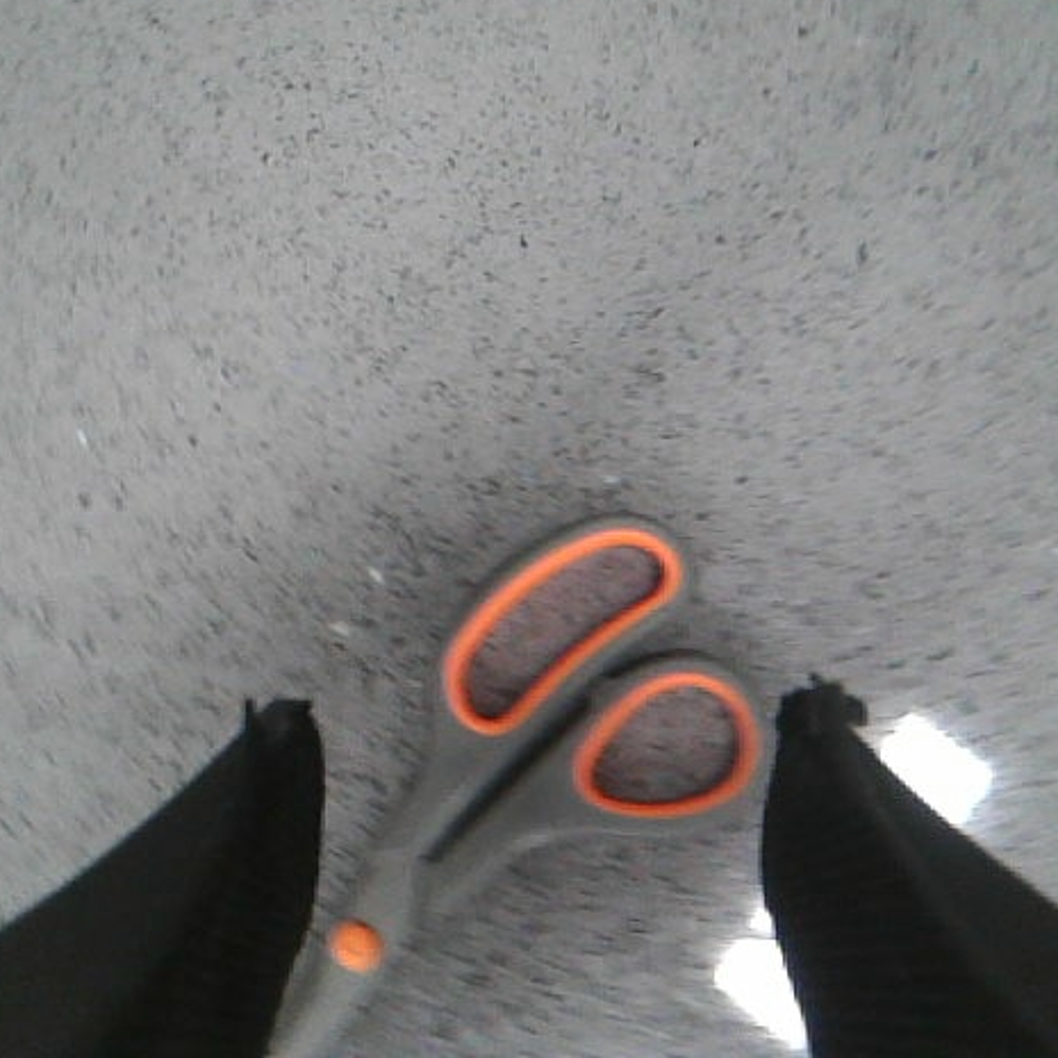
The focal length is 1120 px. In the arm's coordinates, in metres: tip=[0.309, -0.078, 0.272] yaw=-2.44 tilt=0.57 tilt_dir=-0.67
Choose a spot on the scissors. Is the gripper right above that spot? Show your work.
Scissors: at (563, 708)
Spot straight below the gripper: (607, 737)
Error right in the image ≈ -0.010 m
Error up in the image ≈ 0.006 m
Image right, in the arm's axes = (cos(yaw), sin(yaw)) = (cos(-2.44), sin(-2.44)) = (-0.764, -0.645)
Image up, in the arm's axes = (-sin(yaw), cos(yaw)) = (0.645, -0.764)
Move = error right × image right + error up × image up = -0.010 × (-0.764, -0.645) + 0.006 × (0.645, -0.764) = (0.012, 0.002) m
Goal = tip + move = (0.309, -0.078) + (0.012, 0.002) = (0.321, -0.076) m
Length of the move = √(0.012² + 0.002²) = 0.012 m
Lined up (within 0.02 m)? 0.012 < 0.02, so yes
